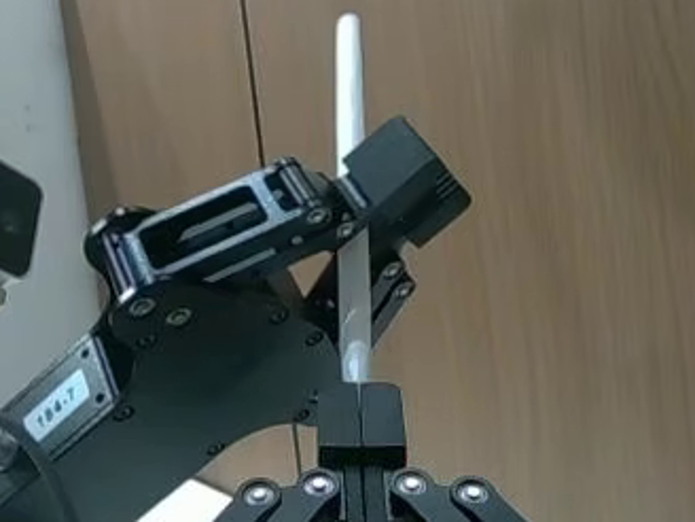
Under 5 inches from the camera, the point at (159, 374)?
Nope.
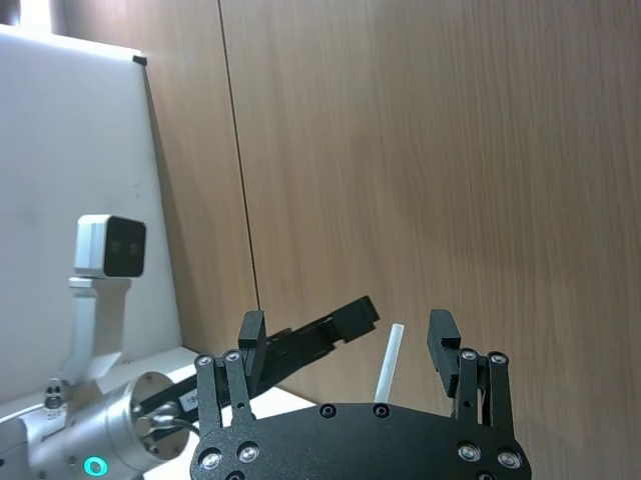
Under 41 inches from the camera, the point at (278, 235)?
Yep.
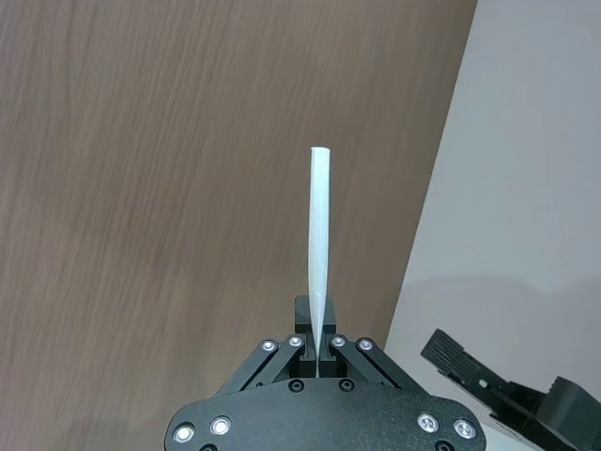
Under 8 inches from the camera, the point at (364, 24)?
Nope.
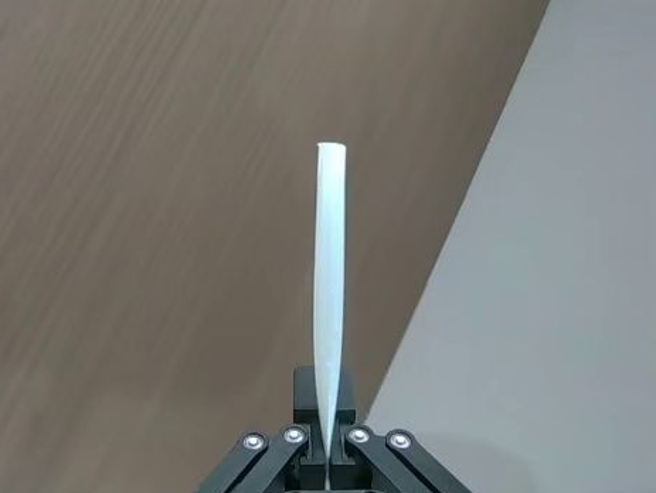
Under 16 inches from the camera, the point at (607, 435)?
Nope.
